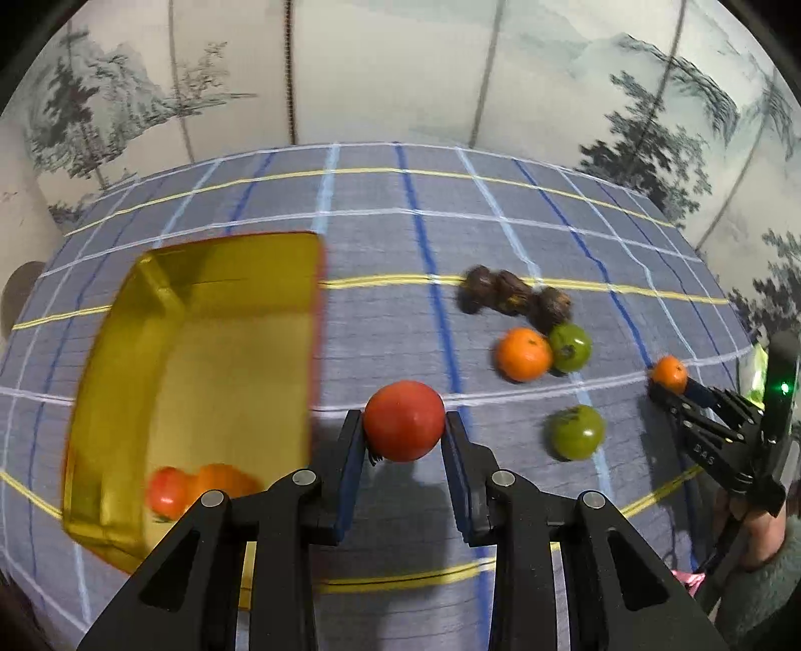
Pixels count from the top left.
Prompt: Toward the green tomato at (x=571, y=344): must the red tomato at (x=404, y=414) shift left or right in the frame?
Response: right

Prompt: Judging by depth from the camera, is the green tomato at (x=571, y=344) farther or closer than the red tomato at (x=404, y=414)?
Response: farther

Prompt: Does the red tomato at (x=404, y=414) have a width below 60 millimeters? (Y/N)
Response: Y

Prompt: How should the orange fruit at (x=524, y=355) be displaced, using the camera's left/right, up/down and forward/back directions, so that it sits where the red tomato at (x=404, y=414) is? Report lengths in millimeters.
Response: left 81, down 15, back 88

